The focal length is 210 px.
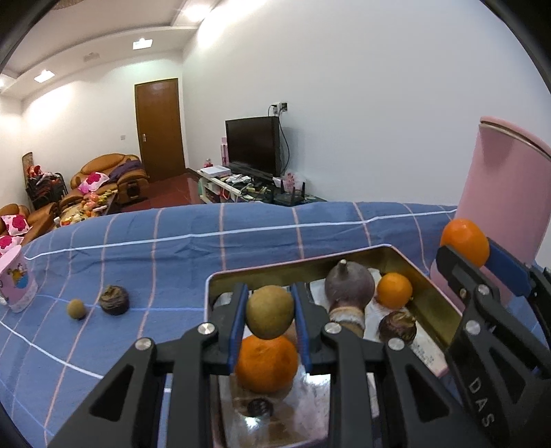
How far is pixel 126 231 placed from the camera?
24.2 cm

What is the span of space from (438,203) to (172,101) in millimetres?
4443

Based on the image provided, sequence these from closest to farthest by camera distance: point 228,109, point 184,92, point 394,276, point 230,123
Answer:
point 394,276 < point 230,123 < point 228,109 < point 184,92

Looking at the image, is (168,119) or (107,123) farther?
(168,119)

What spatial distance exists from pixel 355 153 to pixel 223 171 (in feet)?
4.25

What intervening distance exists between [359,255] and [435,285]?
90mm

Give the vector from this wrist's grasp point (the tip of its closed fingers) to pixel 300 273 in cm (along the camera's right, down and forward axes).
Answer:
(3.1, 0.3, 7.5)

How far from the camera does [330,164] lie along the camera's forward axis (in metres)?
1.23

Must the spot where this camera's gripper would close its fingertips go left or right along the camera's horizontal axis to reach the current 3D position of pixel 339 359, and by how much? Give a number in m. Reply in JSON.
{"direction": "right", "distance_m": 0.024}

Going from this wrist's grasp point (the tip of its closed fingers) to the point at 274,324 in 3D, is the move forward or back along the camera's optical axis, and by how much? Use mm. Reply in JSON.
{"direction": "back", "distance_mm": 36}

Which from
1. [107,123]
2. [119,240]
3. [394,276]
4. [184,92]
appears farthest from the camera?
[184,92]

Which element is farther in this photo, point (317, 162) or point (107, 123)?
point (107, 123)

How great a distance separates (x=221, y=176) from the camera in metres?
1.90

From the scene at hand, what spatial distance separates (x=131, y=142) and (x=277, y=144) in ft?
11.05

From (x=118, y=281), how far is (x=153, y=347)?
0.21 meters

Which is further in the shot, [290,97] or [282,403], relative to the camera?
[290,97]

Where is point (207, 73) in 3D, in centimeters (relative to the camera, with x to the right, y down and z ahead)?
(-85.2, -225.0, 219.5)

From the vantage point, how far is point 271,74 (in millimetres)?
1343

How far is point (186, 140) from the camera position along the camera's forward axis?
369.2 centimetres

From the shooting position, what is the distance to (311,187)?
1426mm

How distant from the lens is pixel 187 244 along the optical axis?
237 millimetres

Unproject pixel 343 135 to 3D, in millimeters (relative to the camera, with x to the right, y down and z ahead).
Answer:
(430, -583, 1079)

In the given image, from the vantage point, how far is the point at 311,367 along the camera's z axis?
0.07 meters

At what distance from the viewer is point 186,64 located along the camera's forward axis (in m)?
2.78

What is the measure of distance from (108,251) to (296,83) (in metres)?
1.51

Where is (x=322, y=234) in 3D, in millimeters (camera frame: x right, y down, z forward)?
(63, -1, 244)

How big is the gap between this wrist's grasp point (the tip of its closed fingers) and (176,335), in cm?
11.3
